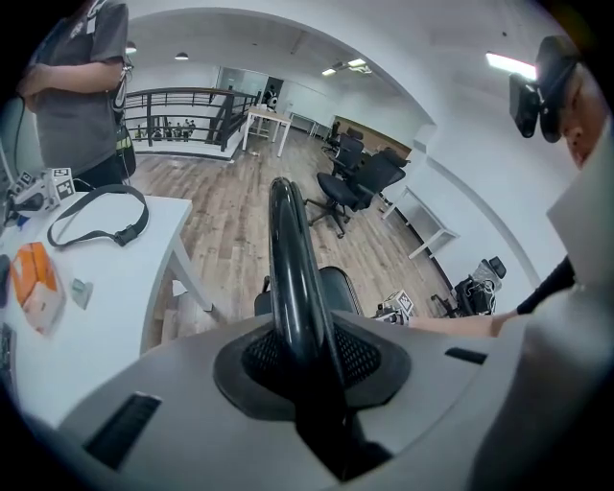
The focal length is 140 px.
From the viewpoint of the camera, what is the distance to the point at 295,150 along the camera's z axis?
3399 millimetres

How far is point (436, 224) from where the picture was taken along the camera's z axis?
7.624 ft

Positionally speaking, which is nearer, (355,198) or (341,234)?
(355,198)

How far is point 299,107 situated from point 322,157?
3.358 metres

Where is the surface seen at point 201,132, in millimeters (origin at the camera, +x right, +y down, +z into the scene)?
(-2280, -2367, 2272)

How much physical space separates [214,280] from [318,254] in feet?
2.998

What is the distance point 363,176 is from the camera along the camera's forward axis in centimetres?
154.8

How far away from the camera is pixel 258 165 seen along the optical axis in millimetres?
2125

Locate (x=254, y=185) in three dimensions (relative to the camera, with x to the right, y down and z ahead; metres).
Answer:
(-0.669, -0.719, 1.727)

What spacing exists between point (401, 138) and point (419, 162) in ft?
3.075

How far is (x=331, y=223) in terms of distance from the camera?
5.908 feet

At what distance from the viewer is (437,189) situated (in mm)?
2249

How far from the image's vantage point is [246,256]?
3.561ft

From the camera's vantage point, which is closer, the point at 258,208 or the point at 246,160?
the point at 258,208

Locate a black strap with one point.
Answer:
(97, 216)

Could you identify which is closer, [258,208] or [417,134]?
[258,208]

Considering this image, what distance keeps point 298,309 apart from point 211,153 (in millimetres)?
2617

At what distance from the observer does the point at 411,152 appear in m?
2.625
